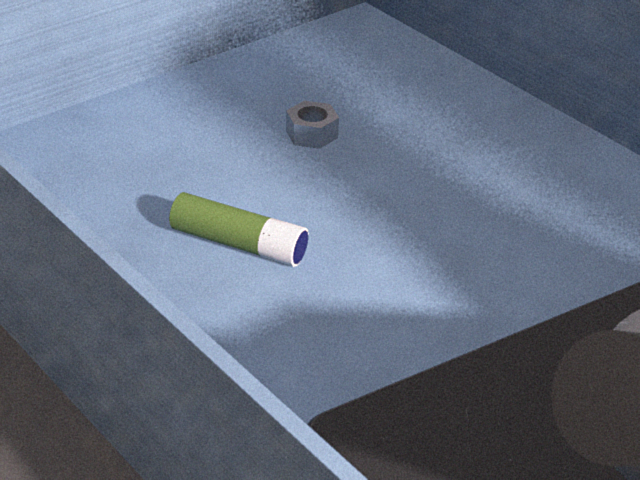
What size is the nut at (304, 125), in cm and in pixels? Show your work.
Physical span ≈ 2.1 cm
Opposite edges: (286, 125), (338, 125)
Apparent span = 338 − 286 = 52 px
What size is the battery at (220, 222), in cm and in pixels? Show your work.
Physical span ≈ 5.1 cm
Opposite edges: (171, 207), (305, 248)
Apparent span = √((305 − 171)² + (248 − 207)²) = 140 px
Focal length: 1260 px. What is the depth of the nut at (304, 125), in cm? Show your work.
Distance from the camera = focal length × physical span ÷ apparent span = 1260 × 2.1 ÷ 52 = 50.9 cm
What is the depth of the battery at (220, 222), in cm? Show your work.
Distance from the camera = focal length × physical span ÷ apparent span = 1260 × 5.1 ÷ 140 = 45.9 cm
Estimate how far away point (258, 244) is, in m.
0.446
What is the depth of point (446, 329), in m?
0.426
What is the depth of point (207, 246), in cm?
45.8
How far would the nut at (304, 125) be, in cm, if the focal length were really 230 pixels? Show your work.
Distance from the camera = focal length × physical span ÷ apparent span = 230 × 2.1 ÷ 52 = 9.3 cm
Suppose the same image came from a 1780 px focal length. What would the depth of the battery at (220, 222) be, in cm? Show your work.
Distance from the camera = focal length × physical span ÷ apparent span = 1780 × 5.1 ÷ 140 = 64.8 cm
